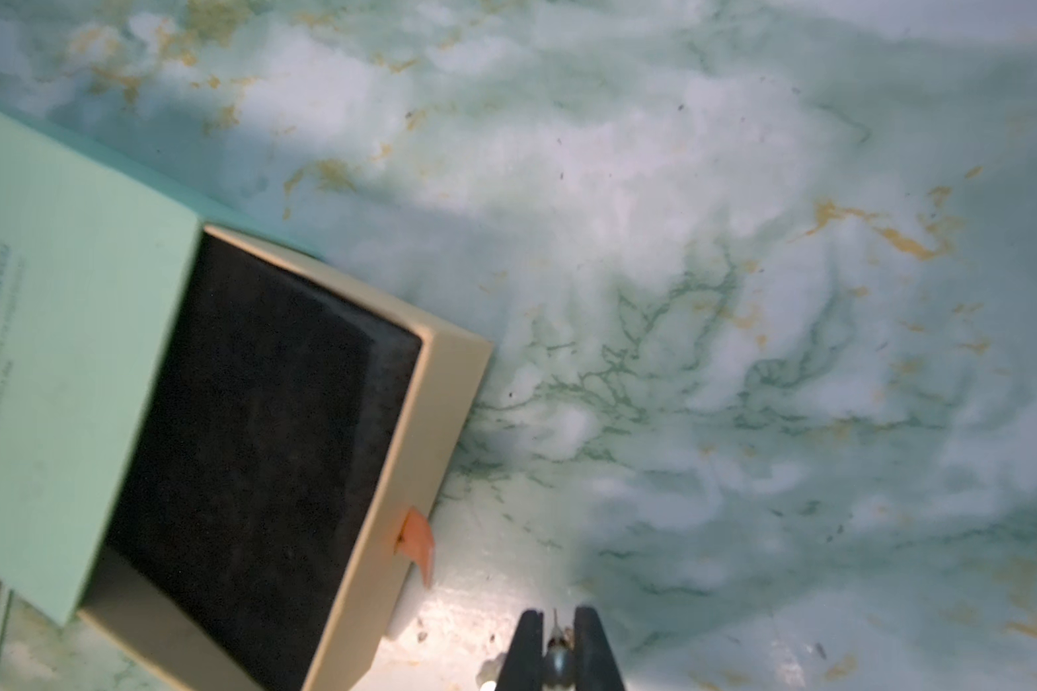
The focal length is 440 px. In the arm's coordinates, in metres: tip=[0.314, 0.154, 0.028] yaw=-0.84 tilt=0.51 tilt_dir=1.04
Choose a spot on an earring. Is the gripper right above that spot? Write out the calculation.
Earring: pixel (556, 663)
Spot straight below the gripper: (556, 602)
Gap right in the image ≈ 0.004 m
Gap up in the image ≈ 0.004 m
Image right, in the arm's axes = (cos(yaw), sin(yaw)) = (cos(-0.84), sin(-0.84)) = (0.667, -0.745)
Image up, in the arm's axes = (-sin(yaw), cos(yaw)) = (0.745, 0.667)
Move = gap right × image right + gap up × image up = 0.004 × (0.667, -0.745) + 0.004 × (0.745, 0.667) = (0.006, 0.000) m
Goal = tip + move = (0.314, 0.154) + (0.006, 0.000) = (0.320, 0.154) m
Distance to move = √(0.006² + 0.000²) = 0.006 m
Lined up (within 0.02 m)? 0.006 < 0.02, so yes
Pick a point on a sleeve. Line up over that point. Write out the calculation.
Sleeve: pixel (41, 323)
Spot straight below the gripper: (556, 602)
Gap right in the image ≈ -0.110 m
Gap up in the image ≈ 0.062 m
Image right, in the arm's axes = (cos(yaw), sin(yaw)) = (cos(-0.84), sin(-0.84)) = (0.667, -0.745)
Image up, in the arm's axes = (-sin(yaw), cos(yaw)) = (0.745, 0.667)
Move = gap right × image right + gap up × image up = -0.110 × (0.667, -0.745) + 0.062 × (0.745, 0.667) = (-0.027, 0.123) m
Goal = tip + move = (0.314, 0.154) + (-0.027, 0.123) = (0.287, 0.277) m
Distance to move = √((-0.027)² + 0.123²) = 0.126 m
Lined up before moving (within 0.02 m)? 0.126 ≥ 0.02, so no
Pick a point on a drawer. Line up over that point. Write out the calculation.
Drawer: pixel (434, 405)
Spot straight below the gripper: (556, 602)
Gap right in the image ≈ -0.022 m
Gap up in the image ≈ 0.046 m
Image right, in the arm's axes = (cos(yaw), sin(yaw)) = (cos(-0.84), sin(-0.84)) = (0.667, -0.745)
Image up, in the arm's axes = (-sin(yaw), cos(yaw)) = (0.745, 0.667)
Move = gap right × image right + gap up × image up = -0.022 × (0.667, -0.745) + 0.046 × (0.745, 0.667) = (0.020, 0.047) m
Goal = tip + move = (0.314, 0.154) + (0.020, 0.047) = (0.334, 0.201) m
Distance to move = √(0.020² + 0.047²) = 0.051 m
Lined up before moving (within 0.02 m)? 0.051 ≥ 0.02, so no
